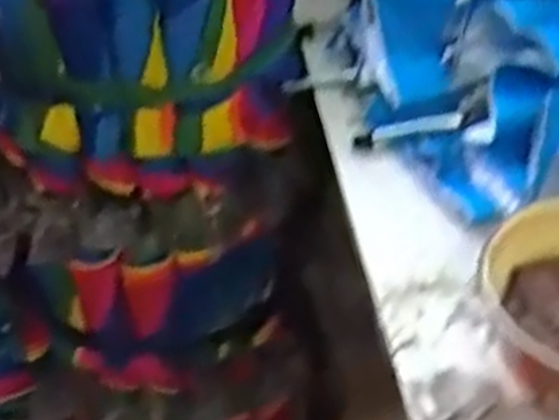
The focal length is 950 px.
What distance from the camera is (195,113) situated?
80.0cm

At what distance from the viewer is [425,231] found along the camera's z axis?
674mm

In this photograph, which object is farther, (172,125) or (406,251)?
(172,125)

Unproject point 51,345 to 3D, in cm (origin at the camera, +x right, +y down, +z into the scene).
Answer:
(-24.5, 14.5, 102.1)

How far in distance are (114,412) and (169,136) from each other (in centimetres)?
43.0

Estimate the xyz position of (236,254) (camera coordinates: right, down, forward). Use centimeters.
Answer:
(-4.2, 4.3, 92.4)

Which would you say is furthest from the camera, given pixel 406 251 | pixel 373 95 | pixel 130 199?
pixel 130 199

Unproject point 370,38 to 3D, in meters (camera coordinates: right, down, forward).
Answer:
(0.076, -0.144, 0.798)

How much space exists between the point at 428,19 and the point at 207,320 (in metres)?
0.381

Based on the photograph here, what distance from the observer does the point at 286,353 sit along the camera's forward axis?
1.153 m

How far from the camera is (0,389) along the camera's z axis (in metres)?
1.025

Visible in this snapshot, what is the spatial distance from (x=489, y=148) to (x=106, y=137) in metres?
0.319

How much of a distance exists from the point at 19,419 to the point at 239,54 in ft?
1.726

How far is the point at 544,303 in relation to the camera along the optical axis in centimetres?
59.1

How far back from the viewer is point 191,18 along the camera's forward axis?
731 millimetres

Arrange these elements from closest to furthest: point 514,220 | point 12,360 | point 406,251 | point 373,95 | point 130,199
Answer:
point 514,220, point 406,251, point 373,95, point 130,199, point 12,360

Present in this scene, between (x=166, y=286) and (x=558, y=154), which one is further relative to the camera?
(x=166, y=286)

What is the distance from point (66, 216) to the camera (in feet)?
2.782

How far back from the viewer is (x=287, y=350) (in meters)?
1.155

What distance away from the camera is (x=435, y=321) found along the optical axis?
24.61 inches

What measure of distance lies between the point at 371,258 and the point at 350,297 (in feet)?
1.545

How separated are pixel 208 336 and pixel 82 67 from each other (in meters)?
0.338

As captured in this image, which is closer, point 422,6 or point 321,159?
point 422,6
